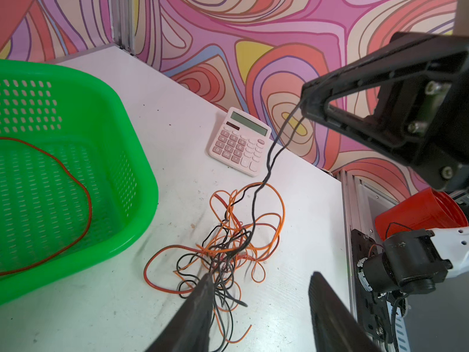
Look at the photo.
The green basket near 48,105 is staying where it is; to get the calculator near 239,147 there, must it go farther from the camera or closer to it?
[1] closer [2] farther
1
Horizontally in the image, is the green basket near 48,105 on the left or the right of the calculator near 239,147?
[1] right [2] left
2
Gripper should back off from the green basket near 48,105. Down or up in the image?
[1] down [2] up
1
